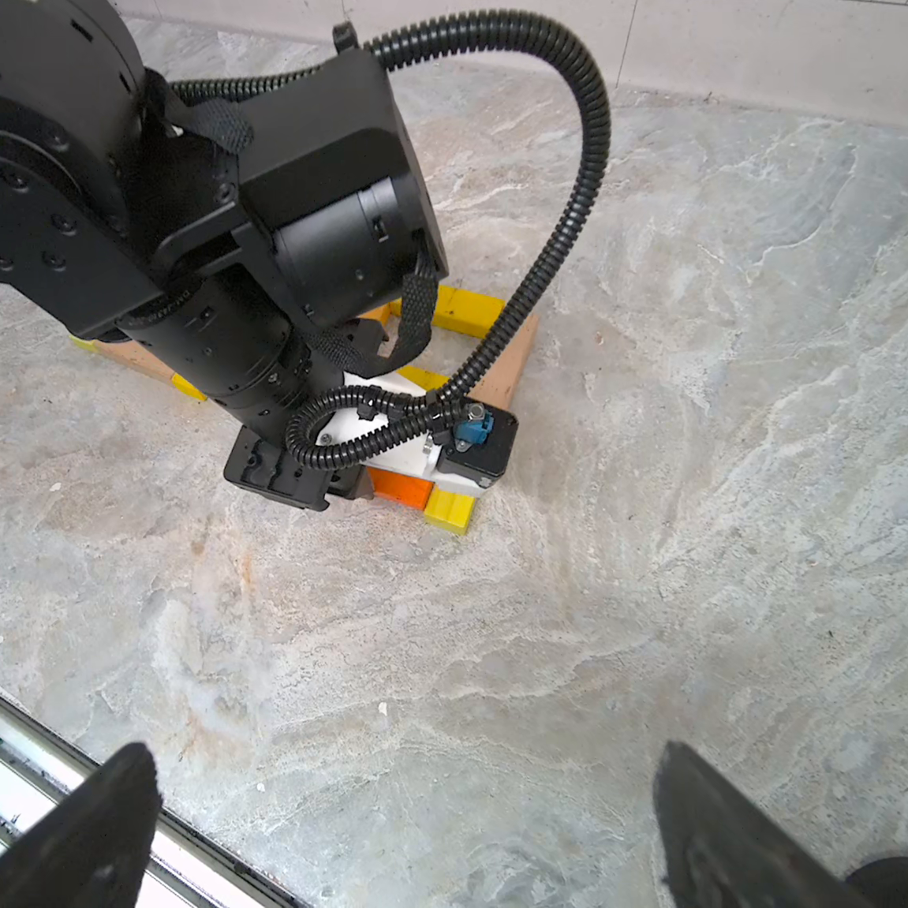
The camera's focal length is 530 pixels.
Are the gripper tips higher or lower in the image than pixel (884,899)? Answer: higher
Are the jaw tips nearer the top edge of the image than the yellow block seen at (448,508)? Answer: no
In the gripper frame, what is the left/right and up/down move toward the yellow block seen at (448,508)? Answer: 3.2 centimetres right / 9.6 centimetres down
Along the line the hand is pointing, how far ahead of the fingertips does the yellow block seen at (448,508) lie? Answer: about 24.4 centimetres
